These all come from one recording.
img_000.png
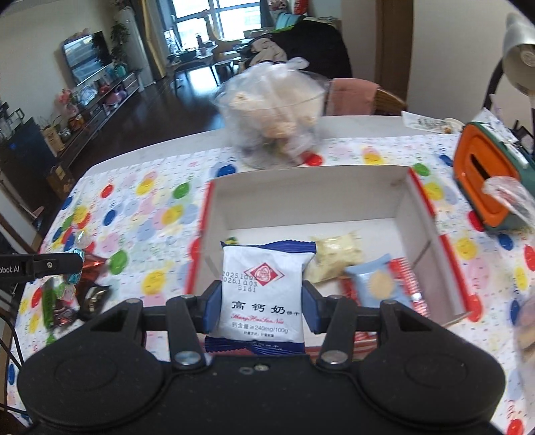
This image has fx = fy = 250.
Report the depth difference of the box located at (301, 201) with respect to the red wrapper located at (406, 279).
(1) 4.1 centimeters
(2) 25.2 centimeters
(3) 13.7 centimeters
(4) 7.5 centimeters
4

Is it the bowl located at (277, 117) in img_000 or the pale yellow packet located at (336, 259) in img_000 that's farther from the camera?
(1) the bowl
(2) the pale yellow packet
1

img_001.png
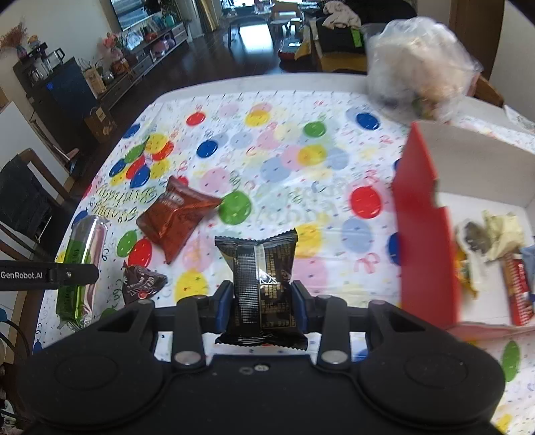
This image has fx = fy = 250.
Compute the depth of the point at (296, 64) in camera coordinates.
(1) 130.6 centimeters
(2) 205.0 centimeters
2

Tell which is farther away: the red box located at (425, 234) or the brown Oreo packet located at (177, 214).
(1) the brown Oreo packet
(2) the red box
1

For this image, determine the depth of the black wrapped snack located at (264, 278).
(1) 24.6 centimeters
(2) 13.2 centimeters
2

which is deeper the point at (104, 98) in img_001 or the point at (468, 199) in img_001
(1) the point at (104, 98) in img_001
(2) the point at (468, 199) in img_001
1

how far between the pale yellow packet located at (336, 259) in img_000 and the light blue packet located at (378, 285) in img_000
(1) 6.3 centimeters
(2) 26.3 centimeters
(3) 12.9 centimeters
1

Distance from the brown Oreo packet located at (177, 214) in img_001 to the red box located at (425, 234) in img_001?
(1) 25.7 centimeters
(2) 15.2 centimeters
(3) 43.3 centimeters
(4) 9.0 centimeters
1

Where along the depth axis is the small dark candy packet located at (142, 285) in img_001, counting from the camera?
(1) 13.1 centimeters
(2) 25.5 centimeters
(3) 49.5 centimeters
2

